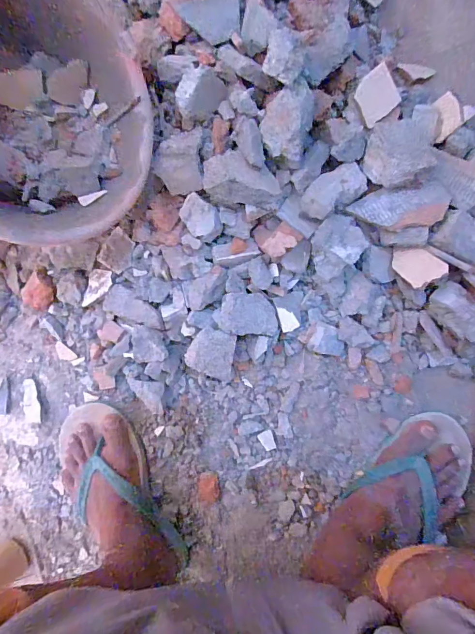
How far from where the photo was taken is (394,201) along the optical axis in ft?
1.38

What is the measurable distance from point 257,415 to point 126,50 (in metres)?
0.43

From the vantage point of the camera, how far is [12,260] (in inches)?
20.73

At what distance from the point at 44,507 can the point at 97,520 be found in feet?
0.39

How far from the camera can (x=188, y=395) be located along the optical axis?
516mm

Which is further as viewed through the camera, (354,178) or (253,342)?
(253,342)

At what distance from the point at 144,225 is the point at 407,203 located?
309 mm

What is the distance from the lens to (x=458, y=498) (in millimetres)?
455

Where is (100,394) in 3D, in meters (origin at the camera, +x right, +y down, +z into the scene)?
(-0.189, 0.107, 0.531)

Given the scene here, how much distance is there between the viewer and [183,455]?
525 millimetres

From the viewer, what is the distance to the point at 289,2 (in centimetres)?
42.2

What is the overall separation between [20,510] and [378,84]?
0.71 metres

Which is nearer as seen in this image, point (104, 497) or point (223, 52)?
point (223, 52)

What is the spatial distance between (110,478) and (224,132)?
0.44 m

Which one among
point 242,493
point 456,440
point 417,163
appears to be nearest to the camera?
point 417,163

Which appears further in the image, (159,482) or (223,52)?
(159,482)

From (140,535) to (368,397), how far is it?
1.101 ft

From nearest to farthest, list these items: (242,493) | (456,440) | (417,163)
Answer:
(417,163) < (456,440) < (242,493)

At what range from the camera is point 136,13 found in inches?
16.86

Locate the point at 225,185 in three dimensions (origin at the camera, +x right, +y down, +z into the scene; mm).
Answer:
(-13, -140, 409)

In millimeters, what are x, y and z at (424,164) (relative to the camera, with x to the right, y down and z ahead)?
(184, -150, 379)

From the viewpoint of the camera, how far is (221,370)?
1.594ft

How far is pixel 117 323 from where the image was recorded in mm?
510
